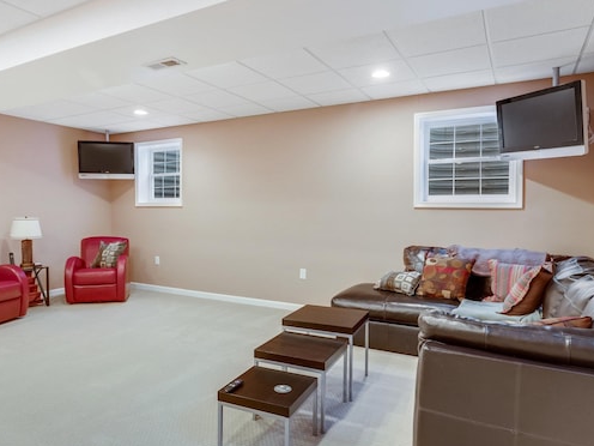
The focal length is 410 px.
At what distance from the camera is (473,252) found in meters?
4.22

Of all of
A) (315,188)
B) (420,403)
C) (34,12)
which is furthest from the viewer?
(315,188)

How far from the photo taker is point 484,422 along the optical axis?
157 centimetres

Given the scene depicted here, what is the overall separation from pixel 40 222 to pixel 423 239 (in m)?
5.32

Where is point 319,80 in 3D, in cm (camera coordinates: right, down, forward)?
(21, -140, 408)

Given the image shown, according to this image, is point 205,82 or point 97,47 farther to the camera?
point 205,82

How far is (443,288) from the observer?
155 inches

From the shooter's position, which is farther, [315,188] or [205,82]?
[315,188]

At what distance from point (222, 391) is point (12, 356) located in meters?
2.57

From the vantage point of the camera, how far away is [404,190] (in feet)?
15.6

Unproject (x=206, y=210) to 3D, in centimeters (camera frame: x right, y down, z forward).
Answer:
(-135, -19, 604)

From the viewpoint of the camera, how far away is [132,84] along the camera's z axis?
4.13 m

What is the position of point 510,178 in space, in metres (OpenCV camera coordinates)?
(2.19, -0.46, 4.35)

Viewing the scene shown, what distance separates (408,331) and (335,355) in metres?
1.41

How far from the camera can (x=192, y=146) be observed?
613cm

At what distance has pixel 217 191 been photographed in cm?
594

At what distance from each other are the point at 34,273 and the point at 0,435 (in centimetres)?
371

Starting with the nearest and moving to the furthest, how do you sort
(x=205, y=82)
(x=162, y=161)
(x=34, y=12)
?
(x=34, y=12) < (x=205, y=82) < (x=162, y=161)

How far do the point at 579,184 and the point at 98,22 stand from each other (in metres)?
4.29

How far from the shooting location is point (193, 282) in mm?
6188

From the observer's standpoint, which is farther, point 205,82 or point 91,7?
point 205,82

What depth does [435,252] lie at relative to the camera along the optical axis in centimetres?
439

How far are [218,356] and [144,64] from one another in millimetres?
2493
